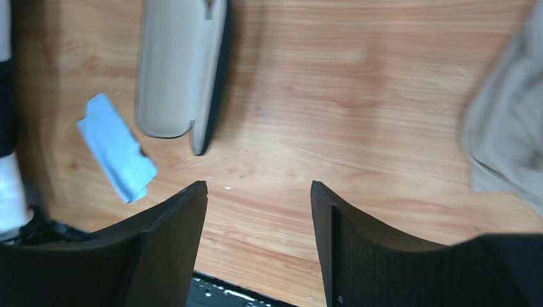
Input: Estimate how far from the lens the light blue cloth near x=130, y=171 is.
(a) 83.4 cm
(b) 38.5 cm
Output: b
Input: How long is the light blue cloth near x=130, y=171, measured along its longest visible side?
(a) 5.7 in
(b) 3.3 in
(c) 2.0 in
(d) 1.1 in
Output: a
